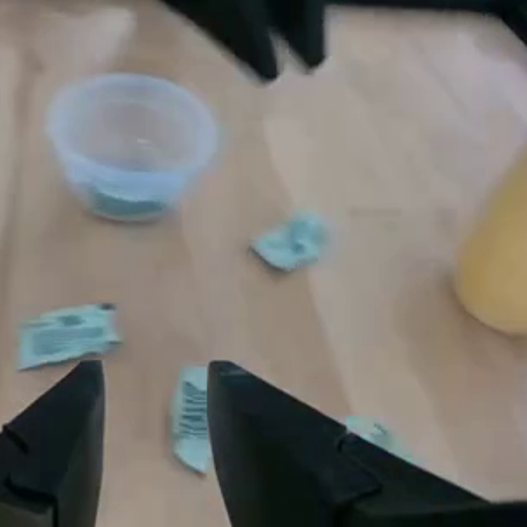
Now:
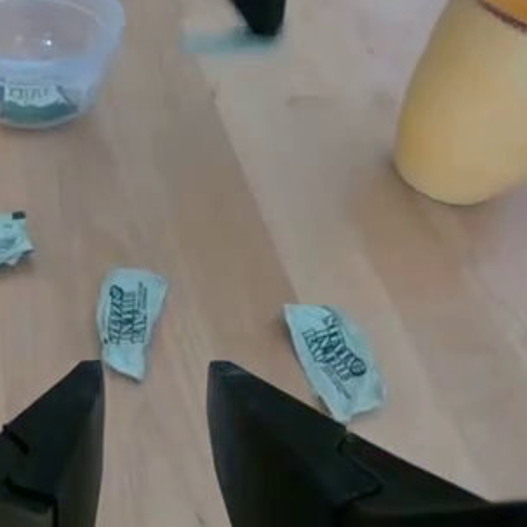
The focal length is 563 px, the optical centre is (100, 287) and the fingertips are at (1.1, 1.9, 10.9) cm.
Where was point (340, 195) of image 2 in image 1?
[398, 312]
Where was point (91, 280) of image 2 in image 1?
[167, 375]
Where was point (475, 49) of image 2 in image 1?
out of view
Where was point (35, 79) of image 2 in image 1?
[129, 181]
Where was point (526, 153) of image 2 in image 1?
out of view
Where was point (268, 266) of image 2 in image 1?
[327, 378]
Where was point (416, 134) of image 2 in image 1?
[473, 267]
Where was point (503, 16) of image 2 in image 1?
out of view
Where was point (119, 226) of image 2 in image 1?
[194, 326]
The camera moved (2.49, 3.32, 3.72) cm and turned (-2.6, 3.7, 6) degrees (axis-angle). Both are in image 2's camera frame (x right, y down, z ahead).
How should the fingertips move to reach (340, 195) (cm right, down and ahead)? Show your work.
In image 1: (398, 312)
Lens distortion: small
With the camera's turn undone = (398, 312) rotated by (2.6, -3.7, -6) degrees = (353, 258)
Parallax in y = 258 - 195 = 63 px
Pixels from centre = 258 - 287 = -29 px
Depth = (focal length × move down - pixels from centre × move ahead) / parallax = (563 × 3.32 - (-29) × 3.72) / 63 = (1869.16 - (-107.88)) / 63 = 1977.04 / 63 = 31.4 cm
Right of the camera = (x - centre x) × depth / focal length = (340 - 100) × 31.4 / 563 = 13.4 cm
Down from the camera = (y - centre y) × depth / focal length = (195 - 287) × 31.4 / 563 = -5.1 cm
From the fingertips = (right, down, depth) - fingertips = (13.4, -5.1, 31.4) - (1.1, 1.9, 10.9) = (12.3, -7.0, 20.5) cm
If I closed now, would that point be between the fingertips? no
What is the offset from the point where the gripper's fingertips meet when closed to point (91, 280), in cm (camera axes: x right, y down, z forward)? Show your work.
In image 1: (167, 375)
Lens distortion: small
With the camera's turn undone = (167, 375) rotated by (2.6, -3.7, -6) degrees = (138, 343)
Parallax in y = 343 - 280 = 63 px
Pixels from centre = 343 - 287 = 56 px
Depth = (focal length × move down - pixels from centre × move ahead) / parallax = (563 × 3.32 - 56 × 3.72) / 63 = (1869.16 - 208.32) / 63 = 1660.84 / 63 = 26.4 cm
Right of the camera = (x - centre x) × depth / focal length = (91 - 100) × 26.4 / 563 = -0.4 cm
Down from the camera = (y - centre y) × depth / focal length = (280 - 287) × 26.4 / 563 = -0.3 cm
From the fingertips = (right, down, depth) - fingertips = (-0.4, -0.3, 26.4) - (1.1, 1.9, 10.9) = (-1.5, -2.2, 15.5) cm
If I closed now, would that point be between the fingertips? no
